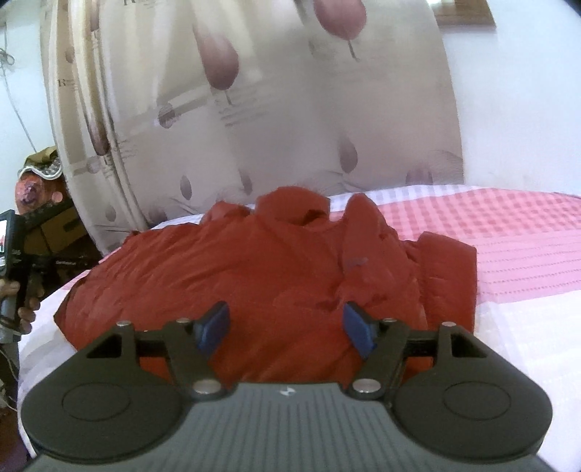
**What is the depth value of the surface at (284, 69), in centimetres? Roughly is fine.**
Around 44 cm.

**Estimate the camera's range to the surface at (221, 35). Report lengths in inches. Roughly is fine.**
The depth is 17 in.

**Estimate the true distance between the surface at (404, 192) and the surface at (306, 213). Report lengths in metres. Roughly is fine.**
Straight line: 0.23 m.

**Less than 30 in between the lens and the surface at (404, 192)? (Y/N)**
Y

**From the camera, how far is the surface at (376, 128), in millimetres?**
Approximately 444 mm.

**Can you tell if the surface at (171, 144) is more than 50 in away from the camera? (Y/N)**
N

